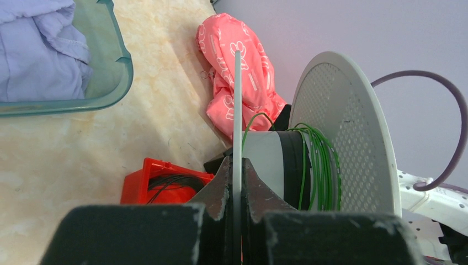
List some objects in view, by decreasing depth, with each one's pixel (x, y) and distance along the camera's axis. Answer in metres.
pink cloth: [218, 37], 0.525 m
black cable: [193, 181], 0.400 m
translucent green plastic tray: [111, 79], 0.351 m
red plastic box: [136, 184], 0.336 m
lavender cloth: [43, 57], 0.284 m
green wire: [323, 153], 0.159 m
white cable spool: [333, 96], 0.152 m

